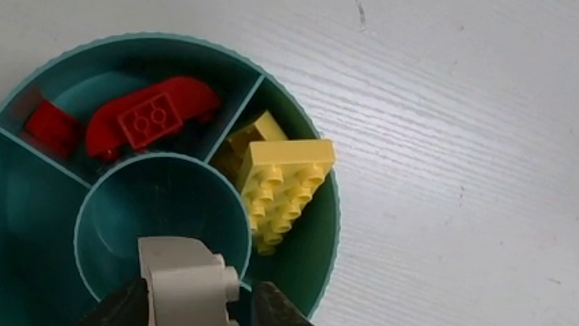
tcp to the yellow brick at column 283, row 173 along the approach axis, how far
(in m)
0.062 m.

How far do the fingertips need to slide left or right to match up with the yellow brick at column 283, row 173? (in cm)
3.1 cm to the right.

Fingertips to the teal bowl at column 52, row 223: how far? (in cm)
14.5 cm.

